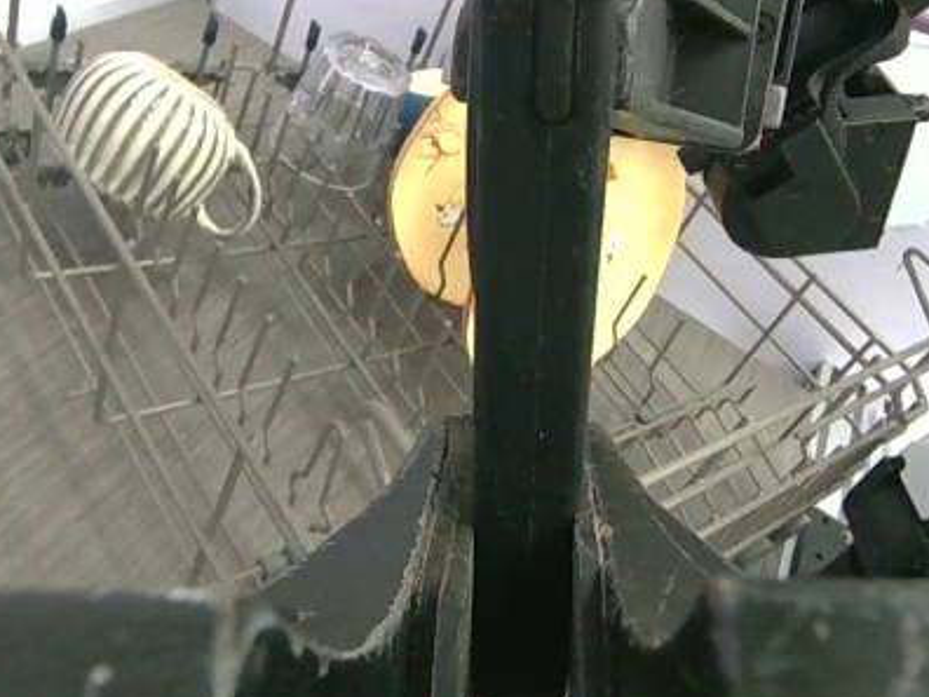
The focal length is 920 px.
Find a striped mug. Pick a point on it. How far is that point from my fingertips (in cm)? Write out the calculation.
Where the fingertips would meet: pixel (516, 435), depth ≈ 14.9 cm
Striped mug: pixel (151, 139), depth ≈ 52.4 cm
Forward = object depth - fingertip depth = 52.4 - 14.9 = 37.5 cm
Right of the fingertips ≈ -21.7 cm
Down from the fingertips ≈ -12.2 cm
Straight-line distance = √(forward² + right² + down²) = √(37.5² + (-21.7)² + (-12.2)²) = 45.0 cm
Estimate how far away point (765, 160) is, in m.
0.300
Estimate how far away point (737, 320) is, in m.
0.868
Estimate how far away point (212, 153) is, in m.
0.556
